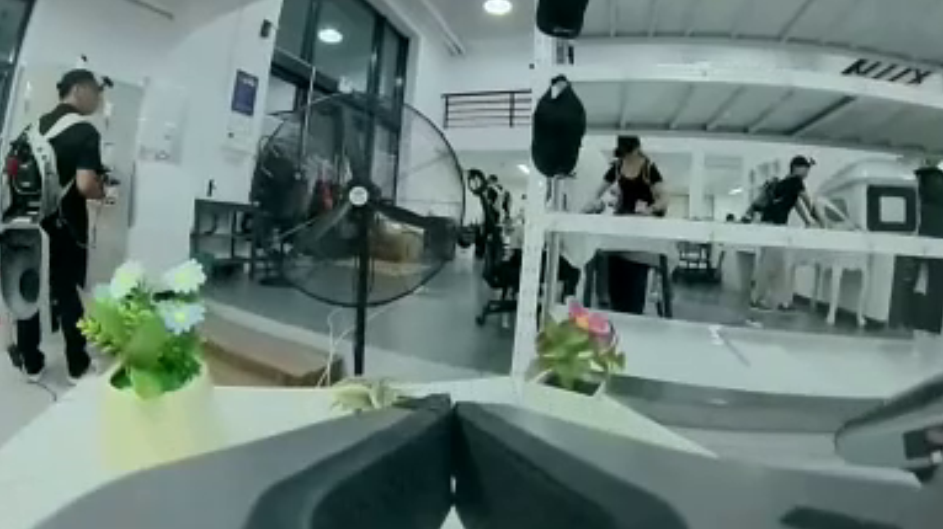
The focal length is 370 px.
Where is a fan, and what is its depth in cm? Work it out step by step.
Location: (360, 195)
Edges: (291, 283), (425, 116)
Apparent size = √((425 - 291)² + (283 - 116)²) = 214 px
Actual size ≈ 78.6 cm
Distance from the camera = focal length · actual size / apparent size = 370 · 78.6 / 214 = 135.9 cm
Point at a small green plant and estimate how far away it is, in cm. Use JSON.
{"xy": [146, 323], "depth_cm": 24.4}
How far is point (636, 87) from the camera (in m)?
0.96
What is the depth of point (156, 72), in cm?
255.8
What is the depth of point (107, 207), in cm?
205.1
